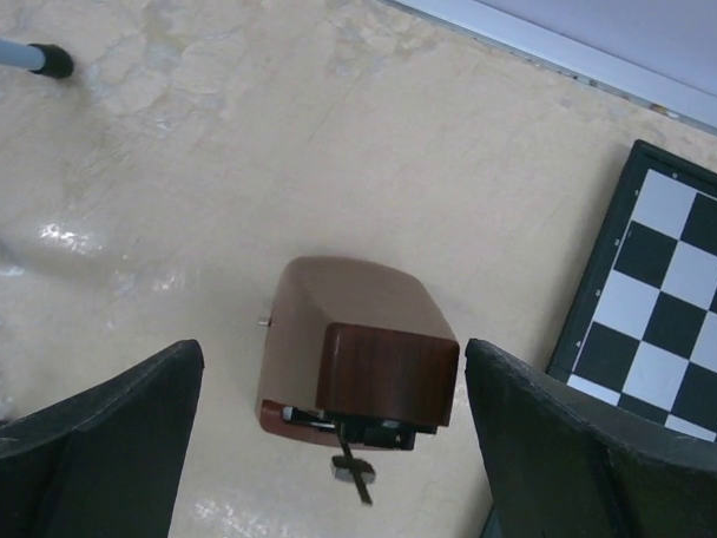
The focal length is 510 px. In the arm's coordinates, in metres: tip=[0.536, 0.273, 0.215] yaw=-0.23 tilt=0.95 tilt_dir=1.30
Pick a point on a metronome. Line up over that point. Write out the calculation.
Metronome: at (359, 354)
Where the gripper would land: (329, 380)
Error right in the image ≈ 0.007 m
Error up in the image ≈ 0.008 m
Image right, in the arm's axes = (cos(yaw), sin(yaw)) = (cos(-0.23), sin(-0.23)) = (0.974, -0.228)
Image up, in the arm's axes = (-sin(yaw), cos(yaw)) = (0.228, 0.974)
Move = error right · image right + error up · image up = 0.007 · (0.974, -0.228) + 0.008 · (0.228, 0.974) = (0.009, 0.006) m
New position = tip + move = (0.536, 0.273) + (0.009, 0.006) = (0.545, 0.279) m
Length of the move = √(0.009² + 0.006²) = 0.011 m
Lined up already (within 0.02 m)? 0.011 < 0.02, so yes
